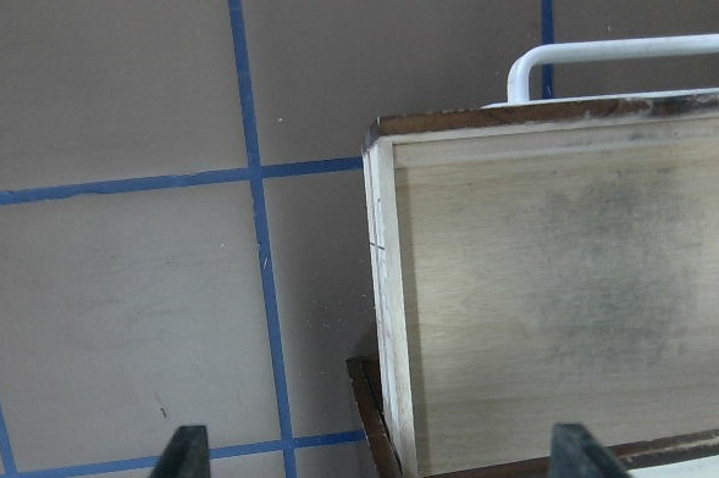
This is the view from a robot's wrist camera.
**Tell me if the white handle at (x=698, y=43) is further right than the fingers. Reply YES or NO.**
YES.

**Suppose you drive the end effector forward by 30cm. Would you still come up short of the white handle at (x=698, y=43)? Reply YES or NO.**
NO.

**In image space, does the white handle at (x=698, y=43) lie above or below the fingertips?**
Above.

